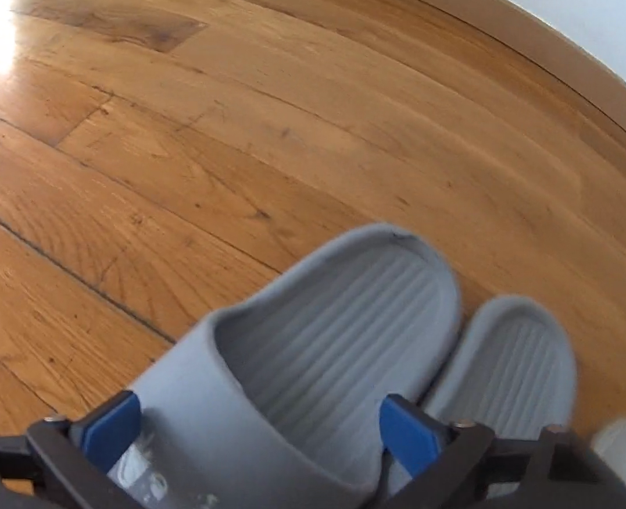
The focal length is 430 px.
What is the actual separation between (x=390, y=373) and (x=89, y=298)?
16.3cm

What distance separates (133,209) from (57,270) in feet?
0.196

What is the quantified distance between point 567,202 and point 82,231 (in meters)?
0.384

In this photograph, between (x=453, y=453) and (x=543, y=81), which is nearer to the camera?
(x=453, y=453)

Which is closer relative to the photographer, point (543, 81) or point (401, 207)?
point (401, 207)

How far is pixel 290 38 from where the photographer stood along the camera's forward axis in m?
0.369

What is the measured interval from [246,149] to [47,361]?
0.608 ft

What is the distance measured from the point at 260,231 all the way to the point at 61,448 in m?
0.191

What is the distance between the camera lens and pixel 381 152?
308mm

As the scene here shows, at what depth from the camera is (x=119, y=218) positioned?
238 mm

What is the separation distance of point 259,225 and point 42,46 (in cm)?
29.9

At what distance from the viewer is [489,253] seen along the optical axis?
0.280 metres

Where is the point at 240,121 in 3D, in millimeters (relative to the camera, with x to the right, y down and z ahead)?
(-51, -98, 297)

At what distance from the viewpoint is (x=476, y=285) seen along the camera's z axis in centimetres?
26.5

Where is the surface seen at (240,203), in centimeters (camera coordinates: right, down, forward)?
(-4.5, -3.2, 26.0)

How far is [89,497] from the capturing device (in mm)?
57

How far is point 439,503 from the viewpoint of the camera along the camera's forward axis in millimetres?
62

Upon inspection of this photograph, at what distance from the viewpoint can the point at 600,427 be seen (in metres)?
0.231

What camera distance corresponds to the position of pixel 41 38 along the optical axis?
1.053 ft

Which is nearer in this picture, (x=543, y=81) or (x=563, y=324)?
(x=563, y=324)

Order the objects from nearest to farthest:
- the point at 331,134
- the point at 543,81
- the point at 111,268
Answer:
the point at 111,268 → the point at 331,134 → the point at 543,81

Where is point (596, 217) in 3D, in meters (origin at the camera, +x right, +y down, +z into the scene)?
(0.269, -0.040, 0.335)

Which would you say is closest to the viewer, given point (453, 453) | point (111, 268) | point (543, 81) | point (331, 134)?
point (453, 453)
